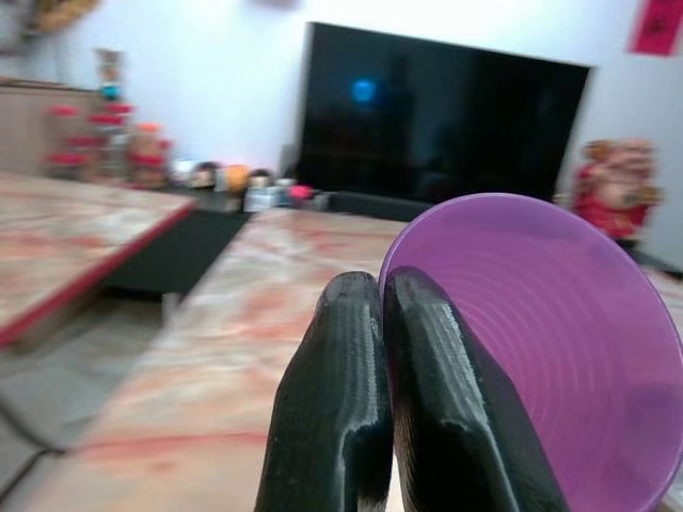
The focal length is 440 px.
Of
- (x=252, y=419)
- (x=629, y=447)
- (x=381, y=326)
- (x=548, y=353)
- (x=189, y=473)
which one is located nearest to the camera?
(x=381, y=326)

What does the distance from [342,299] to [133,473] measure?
0.29 m

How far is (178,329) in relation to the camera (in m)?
0.46

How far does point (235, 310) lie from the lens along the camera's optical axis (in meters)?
0.51

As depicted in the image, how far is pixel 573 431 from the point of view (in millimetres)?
112

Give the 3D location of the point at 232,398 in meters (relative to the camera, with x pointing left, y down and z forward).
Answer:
(0.096, 0.121, 0.367)

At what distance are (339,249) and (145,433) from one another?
51.6 centimetres

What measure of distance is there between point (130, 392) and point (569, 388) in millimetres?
347

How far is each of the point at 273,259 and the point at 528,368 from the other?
23.23 inches

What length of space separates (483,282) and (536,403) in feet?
0.12

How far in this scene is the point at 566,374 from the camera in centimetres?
12.1

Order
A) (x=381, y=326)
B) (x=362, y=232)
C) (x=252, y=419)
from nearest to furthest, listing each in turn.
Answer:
(x=381, y=326) → (x=252, y=419) → (x=362, y=232)

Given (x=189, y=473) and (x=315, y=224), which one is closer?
(x=189, y=473)

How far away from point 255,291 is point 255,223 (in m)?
0.32

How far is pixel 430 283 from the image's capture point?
86 millimetres

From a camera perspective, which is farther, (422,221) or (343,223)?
(343,223)

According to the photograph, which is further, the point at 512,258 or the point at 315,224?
the point at 315,224

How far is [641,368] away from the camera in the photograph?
106 mm

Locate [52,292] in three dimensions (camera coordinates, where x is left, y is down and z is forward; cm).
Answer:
(33.7, 4.3, 49.7)

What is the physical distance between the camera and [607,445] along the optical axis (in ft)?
0.34

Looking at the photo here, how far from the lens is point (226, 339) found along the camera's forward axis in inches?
17.76

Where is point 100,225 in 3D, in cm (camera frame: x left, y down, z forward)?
(44.2, -5.4, 78.3)

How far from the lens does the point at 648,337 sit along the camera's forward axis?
108mm
